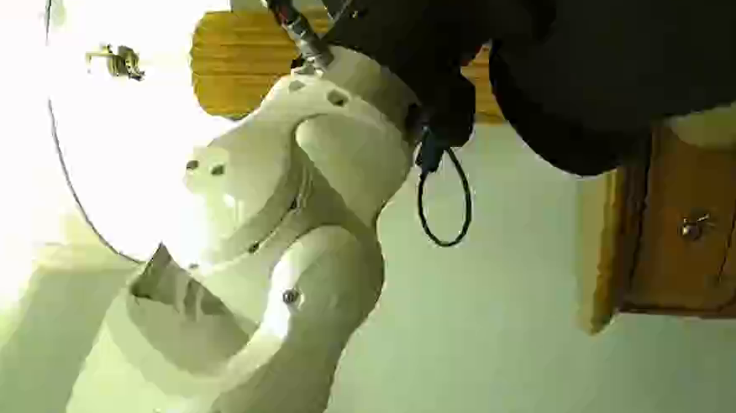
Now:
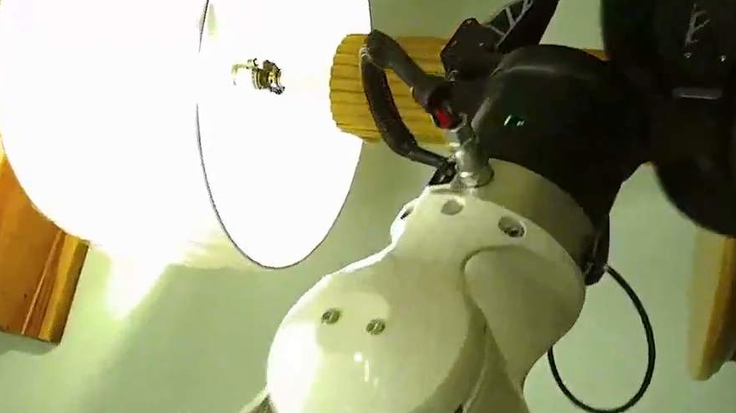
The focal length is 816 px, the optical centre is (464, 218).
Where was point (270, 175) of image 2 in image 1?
[135, 166]
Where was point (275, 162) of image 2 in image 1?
[138, 152]
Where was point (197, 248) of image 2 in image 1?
[64, 250]
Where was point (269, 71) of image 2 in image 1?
[125, 57]
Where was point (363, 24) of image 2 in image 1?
[222, 2]
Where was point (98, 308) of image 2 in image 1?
out of view
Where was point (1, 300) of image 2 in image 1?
out of view
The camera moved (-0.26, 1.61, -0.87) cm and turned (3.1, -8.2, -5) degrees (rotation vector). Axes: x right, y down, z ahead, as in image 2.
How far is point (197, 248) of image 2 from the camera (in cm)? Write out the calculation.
Same point in image 1: (64, 250)
Lens distortion: too large to triangulate
Depth by eye ≈ 87.3 cm
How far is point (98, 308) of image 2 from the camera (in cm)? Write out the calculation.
Same point in image 1: out of view, so can't triangulate
Depth by eye ≈ 129.7 cm
